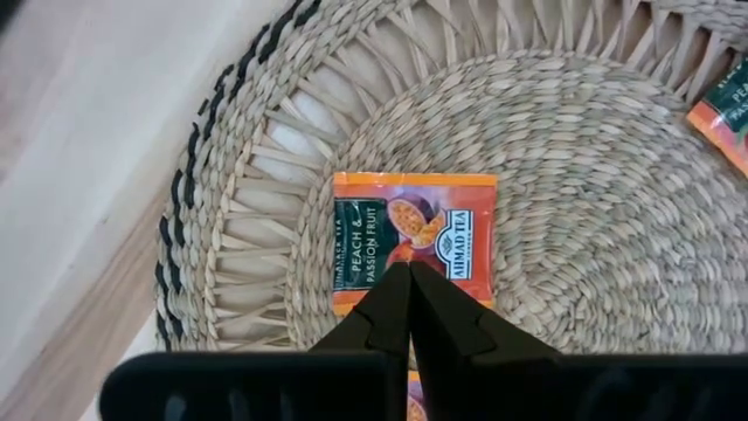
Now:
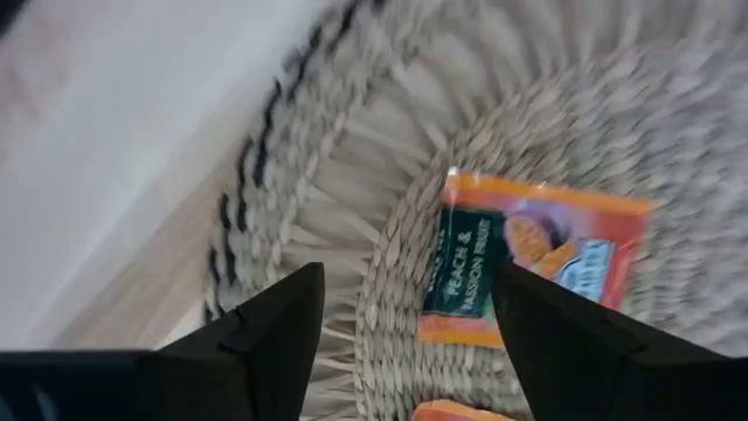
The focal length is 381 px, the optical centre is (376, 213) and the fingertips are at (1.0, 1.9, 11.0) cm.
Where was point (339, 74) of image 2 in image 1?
[241, 111]
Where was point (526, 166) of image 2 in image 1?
[397, 161]
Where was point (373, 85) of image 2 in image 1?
[269, 116]
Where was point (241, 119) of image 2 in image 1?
[170, 157]
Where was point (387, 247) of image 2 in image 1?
[300, 241]
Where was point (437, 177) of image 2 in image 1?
[330, 179]
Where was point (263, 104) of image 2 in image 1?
[187, 143]
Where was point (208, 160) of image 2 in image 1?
[150, 188]
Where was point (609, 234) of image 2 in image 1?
[470, 204]
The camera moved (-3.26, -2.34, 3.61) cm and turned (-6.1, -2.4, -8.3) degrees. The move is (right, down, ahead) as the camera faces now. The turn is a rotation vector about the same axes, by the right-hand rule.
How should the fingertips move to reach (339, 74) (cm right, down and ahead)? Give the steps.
Same point in image 1: (241, 111)
Lens distortion: small
Corrected for the turn = (241, 111) rotated by (6.1, 2.4, 8.3) degrees = (273, 50)
Disparity in x = 273 - 339 = -66 px
Pixels from centre = 273 - 376 = -103 px
Depth = (focal length * move right - pixels from centre * move ahead) / disparity = (381 * (-3.26) - (-103) * 3.61) / (-66) = (-1242.06 - (-371.83)) / (-66) = -870.23 / (-66) = 13.2 cm
Right of the camera = (x - centre x) * depth / focal length = (339 - 376) * 13.2 / 381 = -1.3 cm
Down from the camera = (y - centre y) * depth / focal length = (74 - 213) * 13.2 / 381 = -4.8 cm
From the fingertips = (right, down, depth) - fingertips = (-1.3, -4.8, 13.2) - (1.0, 1.9, 11.0) = (-2.3, -6.7, 2.2) cm
Would closing now pinch that exact spot? no
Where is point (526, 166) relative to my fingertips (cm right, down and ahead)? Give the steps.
Same point in image 1: (397, 161)
Lens distortion: small
Corrected for the turn = (397, 161) rotated by (6.1, 2.4, 8.3) degrees = (424, 124)
Disparity in x = 424 - 526 = -102 px
Pixels from centre = 424 - 376 = 48 px
Depth = (focal length * move right - pixels from centre * move ahead) / disparity = (381 * (-3.26) - 48 * 3.61) / (-102) = (-1242.06 - 173.28) / (-102) = -1415.34 / (-102) = 13.9 cm
Right of the camera = (x - centre x) * depth / focal length = (526 - 376) * 13.9 / 381 = 5.5 cm
Down from the camera = (y - centre y) * depth / focal length = (166 - 213) * 13.9 / 381 = -1.7 cm
From the fingertips = (right, down, depth) - fingertips = (5.5, -1.7, 13.9) - (1.0, 1.9, 11.0) = (4.5, -3.6, 2.9) cm
Would closing now pinch that exact spot? no
